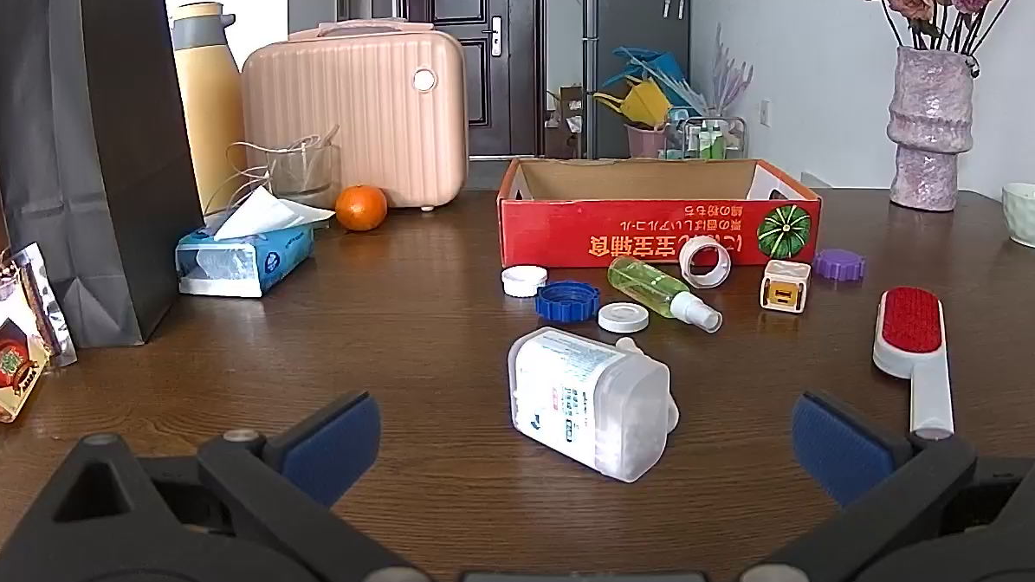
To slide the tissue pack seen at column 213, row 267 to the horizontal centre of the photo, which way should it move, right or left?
Right
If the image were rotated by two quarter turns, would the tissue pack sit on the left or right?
Right
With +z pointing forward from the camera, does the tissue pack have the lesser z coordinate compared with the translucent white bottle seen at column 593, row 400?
No
